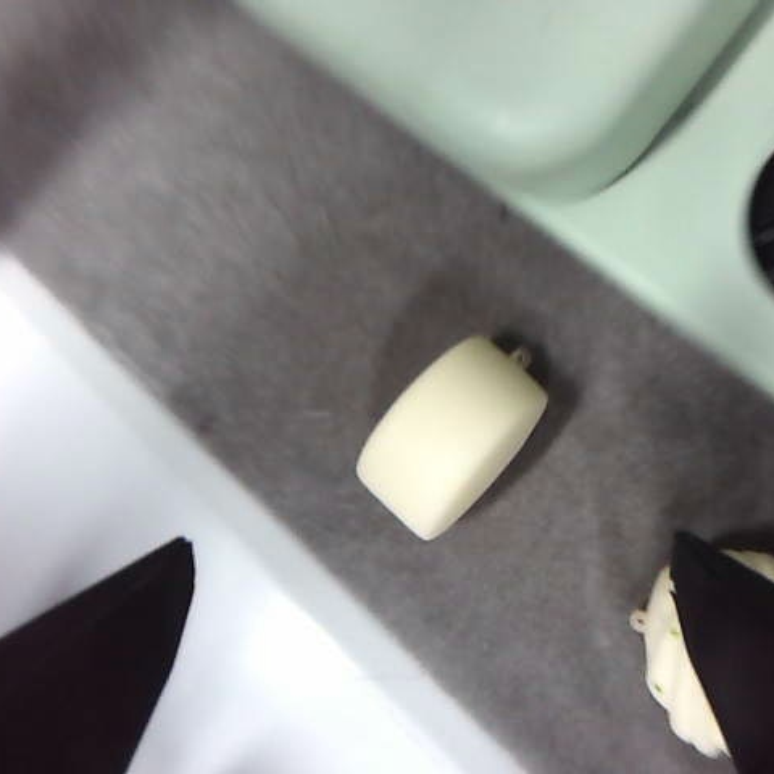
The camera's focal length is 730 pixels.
> what sideways move puts the gripper in line with the smooth bun at pixel [452, 434]? [centimeters] Reply in plain English.
It comes to 0.5 cm right.
> From the tips of the fingers, how far forward along the approach axis is the pleated bun at pixel [676, 669]? [centimeters] Reply in plain English.
About 5.4 cm along the axis.
> what's the side-to-side gap from the fingers to the pleated bun at pixel [676, 669]
[centimeters] Reply in plain English.
About 6.6 cm right.
